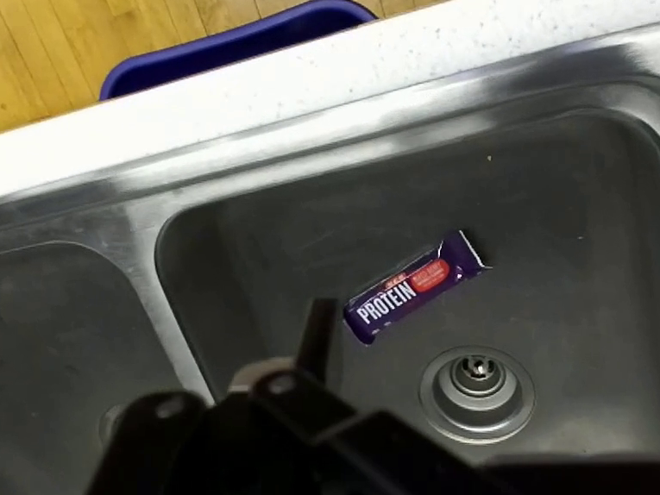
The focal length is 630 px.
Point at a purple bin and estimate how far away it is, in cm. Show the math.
Position in the image: (230, 46)
Edges: (103, 82), (362, 5)
Apparent span = √((362 - 103)² + (82 - 5)²) = 270 px
True span ≈ 33.9 cm
Distance from the camera = focal length × true span / apparent span = 630 × 33.9 / 270 = 79.1 cm
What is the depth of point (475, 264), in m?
0.54
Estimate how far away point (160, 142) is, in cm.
41.5
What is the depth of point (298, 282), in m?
0.59
